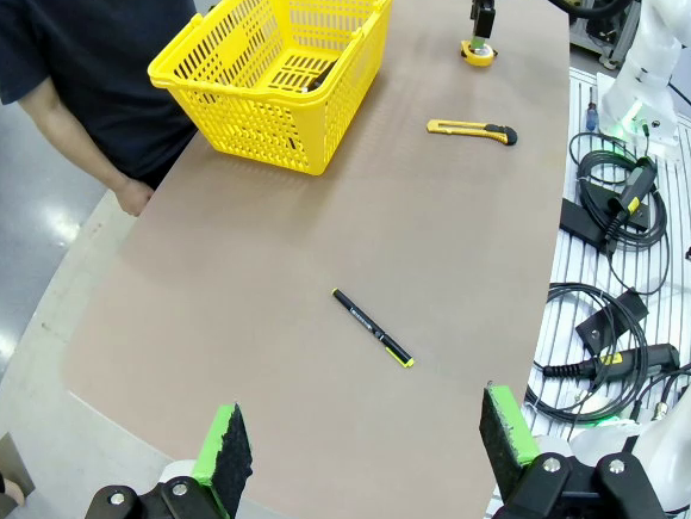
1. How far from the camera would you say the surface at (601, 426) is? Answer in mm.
528
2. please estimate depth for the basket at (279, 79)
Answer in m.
0.727
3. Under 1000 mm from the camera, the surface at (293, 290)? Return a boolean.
True
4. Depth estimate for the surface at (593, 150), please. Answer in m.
0.800
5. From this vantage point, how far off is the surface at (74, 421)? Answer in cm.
130.2
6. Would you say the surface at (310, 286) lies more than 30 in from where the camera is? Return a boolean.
False
